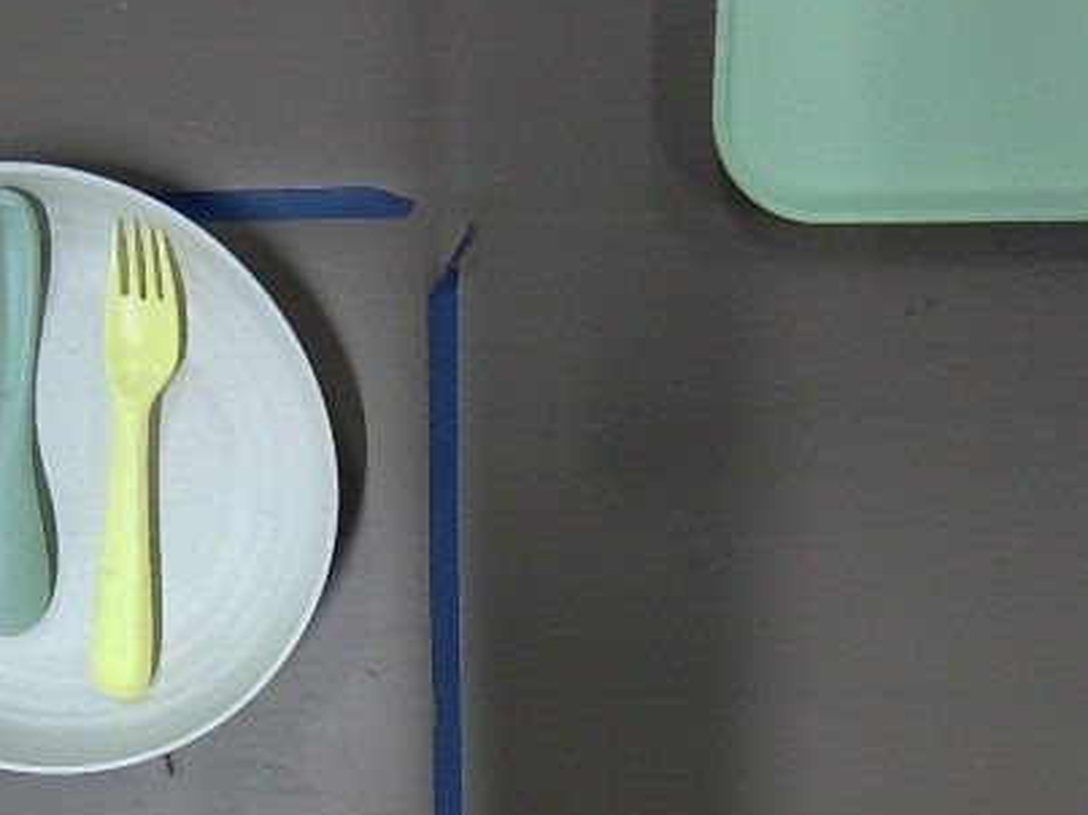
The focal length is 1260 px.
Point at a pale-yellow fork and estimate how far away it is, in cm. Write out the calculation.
Position in the image: (128, 489)
Edges: (130, 700), (148, 226)
Size in pixels = √((148 − 130)² + (700 − 226)²) = 474 px
Real size ≈ 16.3 cm
Depth = focal length × real size ÷ size in pixels = 1260 × 16.3 ÷ 474 = 43.3 cm
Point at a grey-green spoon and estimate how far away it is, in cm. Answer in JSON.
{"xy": [4, 476], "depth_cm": 43.0}
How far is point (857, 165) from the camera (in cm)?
40.9
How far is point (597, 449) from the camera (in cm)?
43.6
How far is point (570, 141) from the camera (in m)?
0.410
